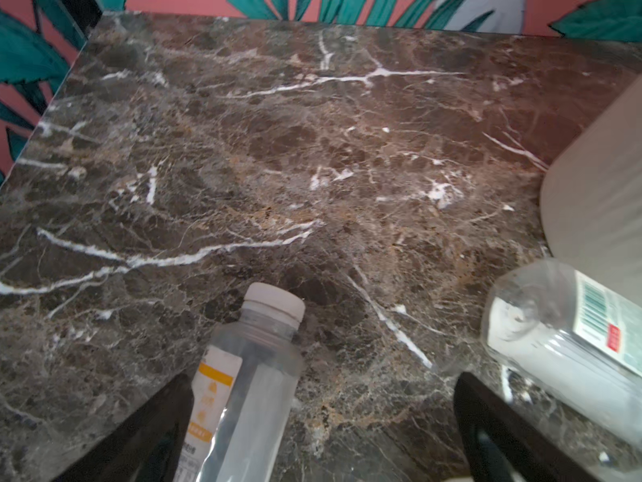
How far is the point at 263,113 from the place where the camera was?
11.21 inches

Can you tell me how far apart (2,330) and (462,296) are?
34.3 cm

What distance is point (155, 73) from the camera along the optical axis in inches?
11.86

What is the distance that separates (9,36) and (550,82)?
622 mm

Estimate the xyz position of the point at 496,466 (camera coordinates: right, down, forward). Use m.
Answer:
(0.051, 0.061, 0.081)

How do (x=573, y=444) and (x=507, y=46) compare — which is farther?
(x=507, y=46)

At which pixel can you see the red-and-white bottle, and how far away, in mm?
(567, 346), 141 mm

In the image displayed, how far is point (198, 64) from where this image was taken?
310 millimetres

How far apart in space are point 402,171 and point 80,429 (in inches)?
11.98

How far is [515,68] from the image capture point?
1.080 feet

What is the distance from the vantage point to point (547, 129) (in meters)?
0.291

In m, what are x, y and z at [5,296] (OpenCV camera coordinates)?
(-0.238, 0.039, 0.204)

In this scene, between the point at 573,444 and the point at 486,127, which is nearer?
the point at 573,444

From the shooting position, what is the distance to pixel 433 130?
0.285 metres

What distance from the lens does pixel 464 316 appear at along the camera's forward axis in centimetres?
21.2

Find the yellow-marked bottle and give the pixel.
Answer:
(250, 376)

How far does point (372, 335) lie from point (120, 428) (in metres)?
0.163

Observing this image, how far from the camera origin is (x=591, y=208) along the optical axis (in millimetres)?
197

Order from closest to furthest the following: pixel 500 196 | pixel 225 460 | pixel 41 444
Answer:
pixel 225 460
pixel 41 444
pixel 500 196
